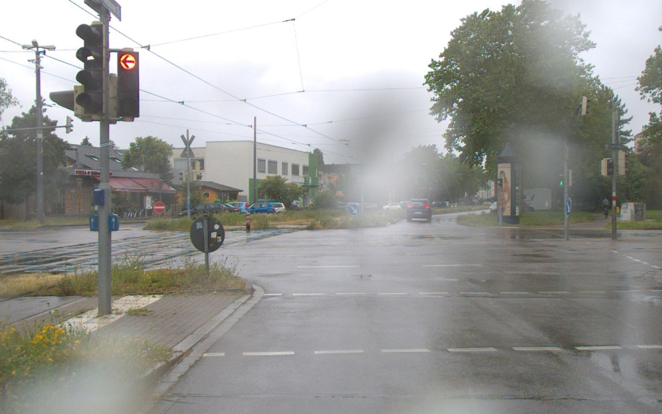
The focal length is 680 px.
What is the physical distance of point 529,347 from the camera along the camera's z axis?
23.1 feet

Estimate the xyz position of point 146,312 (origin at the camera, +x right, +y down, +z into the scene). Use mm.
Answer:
(-2369, 1294, 8880)

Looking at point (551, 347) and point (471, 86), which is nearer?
point (551, 347)

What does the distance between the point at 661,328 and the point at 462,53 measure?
145 ft

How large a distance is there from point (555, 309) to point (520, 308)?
48 centimetres

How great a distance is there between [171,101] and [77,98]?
117 cm

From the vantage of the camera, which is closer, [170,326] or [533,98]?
[170,326]

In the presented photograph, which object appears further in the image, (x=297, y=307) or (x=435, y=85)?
(x=435, y=85)

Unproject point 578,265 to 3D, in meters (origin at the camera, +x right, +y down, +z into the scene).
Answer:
(5.77, 1.30, 15.73)

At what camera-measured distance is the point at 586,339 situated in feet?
24.6

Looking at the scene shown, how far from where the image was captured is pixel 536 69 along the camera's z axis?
158 ft

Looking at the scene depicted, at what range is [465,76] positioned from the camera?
5026 centimetres

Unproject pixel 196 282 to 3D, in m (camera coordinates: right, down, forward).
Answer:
(-2.22, 1.19, 11.40)

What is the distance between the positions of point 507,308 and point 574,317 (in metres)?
1.02

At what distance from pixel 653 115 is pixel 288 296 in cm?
4045

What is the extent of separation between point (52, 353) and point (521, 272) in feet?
36.9

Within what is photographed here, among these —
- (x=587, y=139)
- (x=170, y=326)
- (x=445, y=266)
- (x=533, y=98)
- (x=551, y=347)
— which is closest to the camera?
(x=551, y=347)

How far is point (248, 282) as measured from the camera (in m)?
11.4

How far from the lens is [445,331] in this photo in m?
7.96

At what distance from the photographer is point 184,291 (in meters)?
10.7

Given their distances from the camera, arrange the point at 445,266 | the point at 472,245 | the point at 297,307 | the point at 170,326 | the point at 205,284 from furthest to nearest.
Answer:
1. the point at 472,245
2. the point at 445,266
3. the point at 205,284
4. the point at 297,307
5. the point at 170,326

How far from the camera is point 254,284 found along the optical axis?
11.2 m

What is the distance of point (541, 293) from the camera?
11126mm
